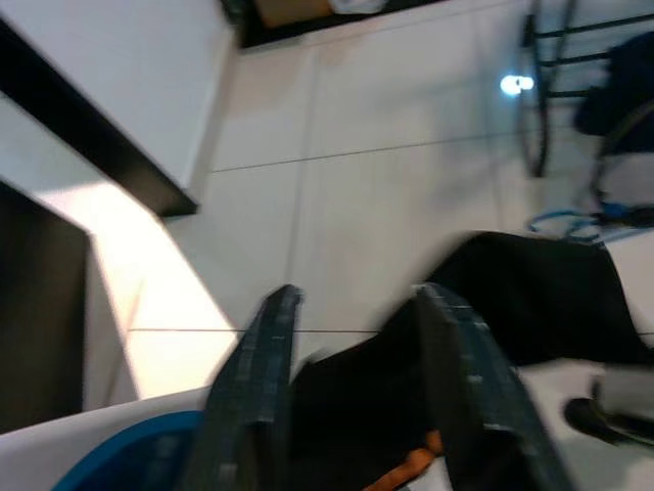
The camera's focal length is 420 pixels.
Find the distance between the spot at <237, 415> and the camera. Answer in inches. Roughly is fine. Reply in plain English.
The z-distance from the camera to the spot at <237, 415> is 3 in.
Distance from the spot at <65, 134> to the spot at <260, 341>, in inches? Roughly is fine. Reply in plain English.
The real-world distance between the spot at <260, 341> and the spot at <65, 134> is approximately 44 in.
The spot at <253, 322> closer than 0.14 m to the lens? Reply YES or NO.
YES
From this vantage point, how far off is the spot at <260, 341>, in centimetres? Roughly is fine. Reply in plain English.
Relative to the camera, the spot at <260, 341> sits at a depth of 8 cm.
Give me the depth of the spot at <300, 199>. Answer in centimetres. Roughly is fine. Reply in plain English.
The camera sees the spot at <300, 199> at a depth of 119 cm.
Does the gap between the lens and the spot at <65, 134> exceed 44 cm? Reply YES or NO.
YES
